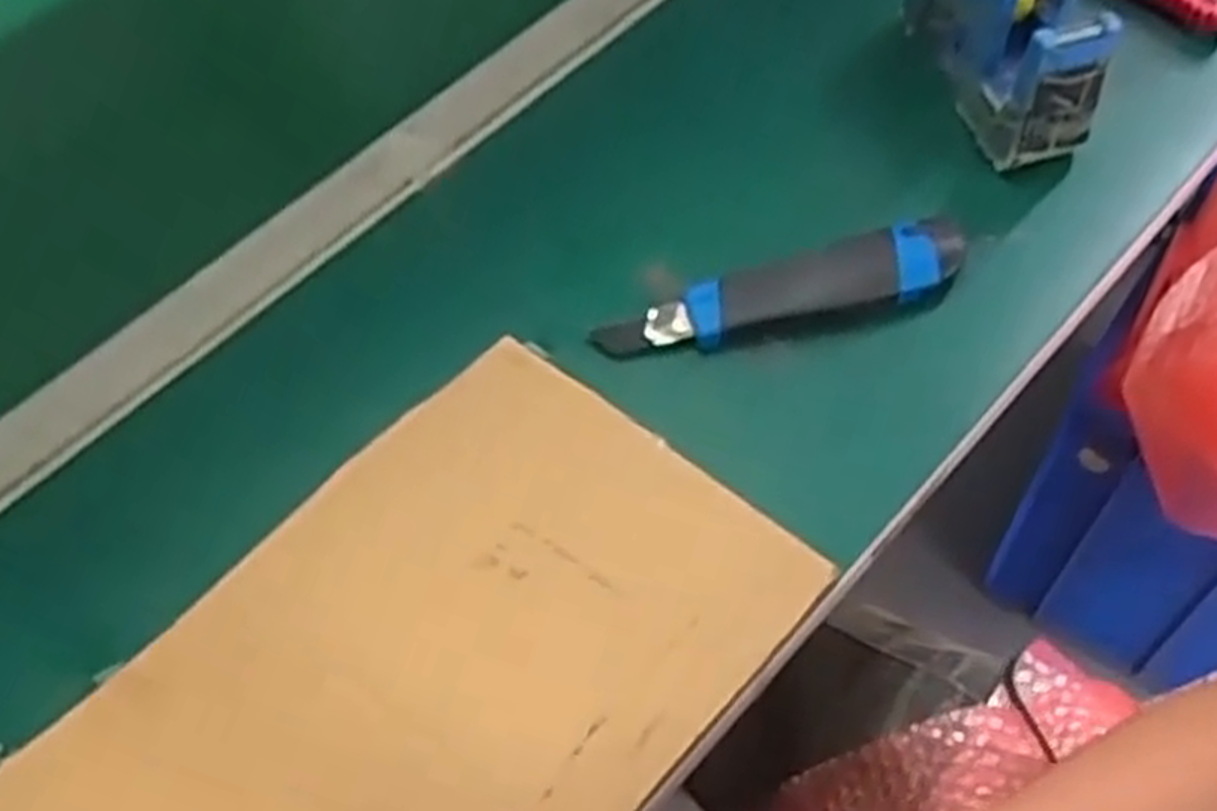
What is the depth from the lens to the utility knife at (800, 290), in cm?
57.2
